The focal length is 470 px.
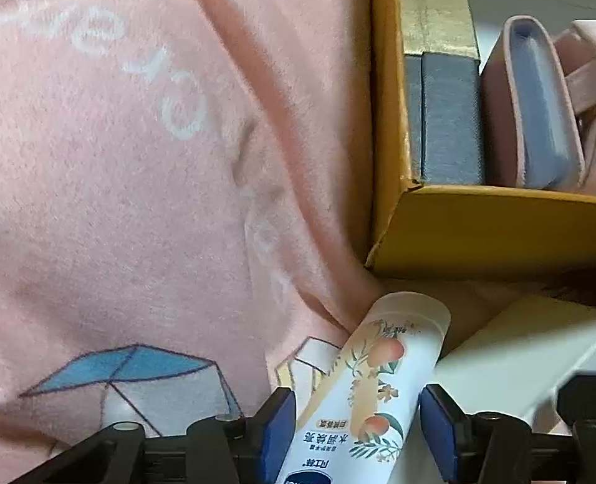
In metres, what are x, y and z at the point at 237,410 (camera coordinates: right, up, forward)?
(-0.019, -0.049, 0.131)

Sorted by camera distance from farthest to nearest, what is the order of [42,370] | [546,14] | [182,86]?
1. [546,14]
2. [182,86]
3. [42,370]

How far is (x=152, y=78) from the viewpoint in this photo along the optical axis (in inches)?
4.91

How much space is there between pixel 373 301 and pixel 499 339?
0.059m

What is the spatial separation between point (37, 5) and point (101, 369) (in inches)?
4.22

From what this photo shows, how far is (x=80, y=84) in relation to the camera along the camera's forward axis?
0.110 metres

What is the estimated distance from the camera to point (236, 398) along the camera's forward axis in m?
0.131

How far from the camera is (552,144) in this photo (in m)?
0.136

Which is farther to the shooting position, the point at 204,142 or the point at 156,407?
the point at 204,142

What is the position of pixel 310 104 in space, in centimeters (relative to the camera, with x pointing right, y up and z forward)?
(0.4, 5.7, 18.7)

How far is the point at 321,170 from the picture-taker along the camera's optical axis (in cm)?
19.4

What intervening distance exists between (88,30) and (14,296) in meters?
0.078

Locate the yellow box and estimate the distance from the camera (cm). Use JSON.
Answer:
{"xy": [576, 236], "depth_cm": 14.3}

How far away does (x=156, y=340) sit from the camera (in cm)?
11.2

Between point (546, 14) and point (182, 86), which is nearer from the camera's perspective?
point (182, 86)

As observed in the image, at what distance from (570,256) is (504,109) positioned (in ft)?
0.217

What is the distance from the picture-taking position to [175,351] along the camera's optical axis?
0.116 m

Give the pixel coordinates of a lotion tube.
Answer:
[371, 401]

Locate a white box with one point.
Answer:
[527,351]

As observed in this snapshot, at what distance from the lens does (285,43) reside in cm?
18.0
